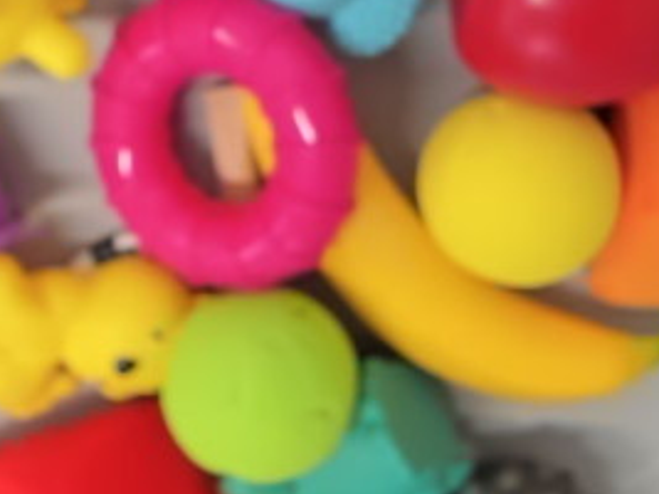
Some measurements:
Input: Were the photo reflected across its vertical midline, where would the yellow ball end up, left or right?
Output: left
Input: Does the left side of the frame lie nearer to the yellow ball than the right side does?
Output: no
